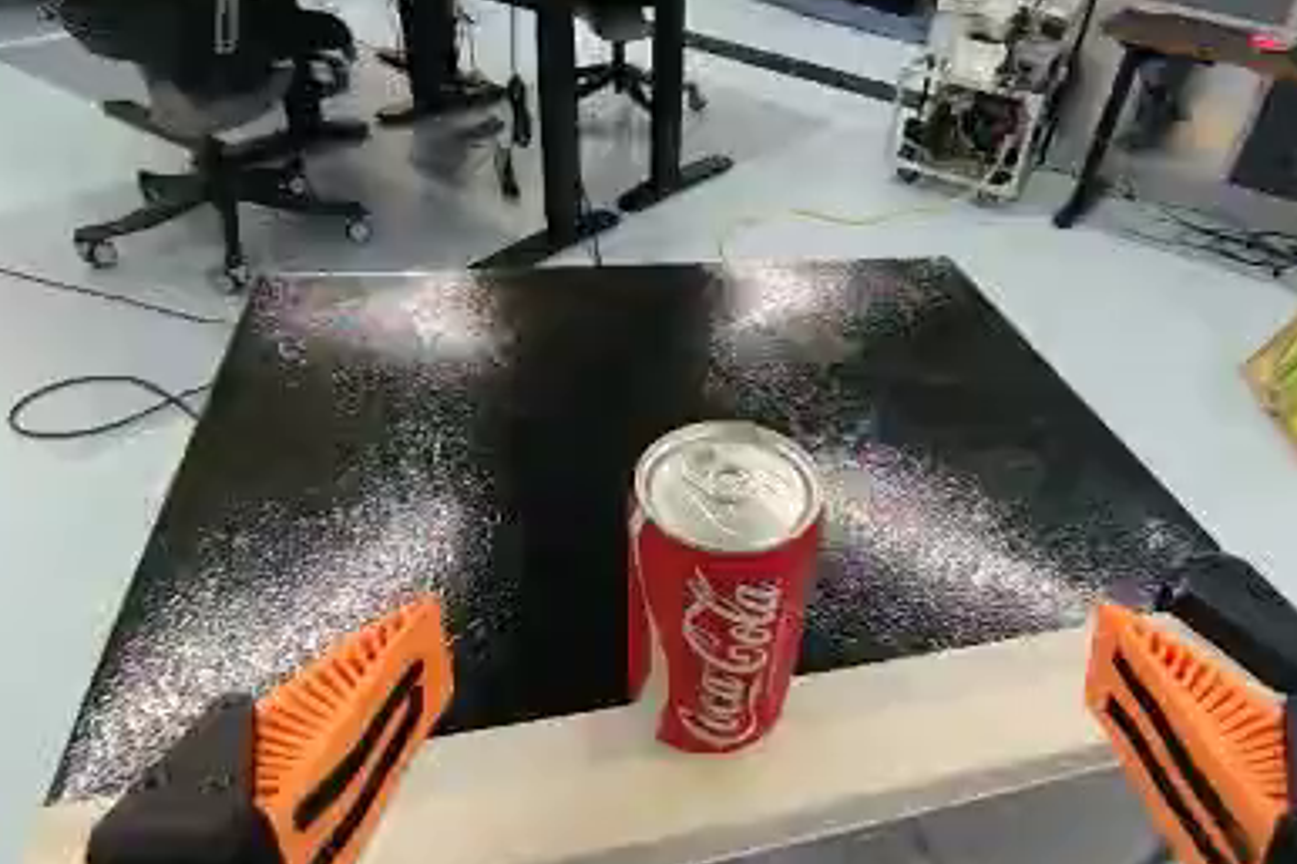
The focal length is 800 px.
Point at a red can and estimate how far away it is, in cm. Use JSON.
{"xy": [724, 492], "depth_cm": 23.9}
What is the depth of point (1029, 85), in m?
2.77
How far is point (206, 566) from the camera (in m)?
0.32
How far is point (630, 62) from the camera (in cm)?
338.3
